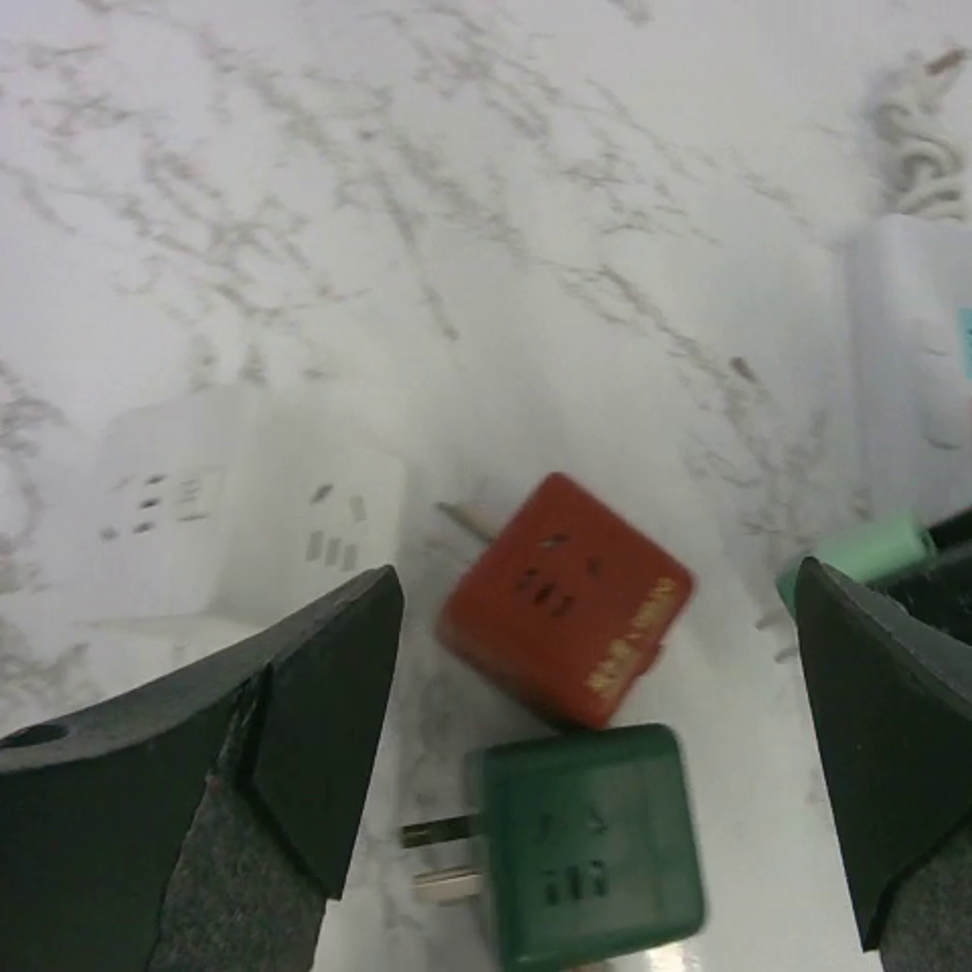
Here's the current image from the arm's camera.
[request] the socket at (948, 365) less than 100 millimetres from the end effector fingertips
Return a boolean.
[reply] false
